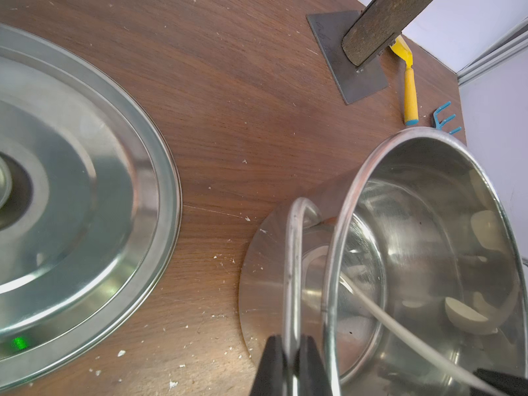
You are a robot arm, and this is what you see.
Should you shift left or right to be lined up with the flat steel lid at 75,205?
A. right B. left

B.

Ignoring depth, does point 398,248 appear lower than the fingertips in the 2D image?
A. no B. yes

A.

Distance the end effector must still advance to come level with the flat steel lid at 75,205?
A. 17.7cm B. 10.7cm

B.

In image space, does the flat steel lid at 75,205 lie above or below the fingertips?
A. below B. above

B.

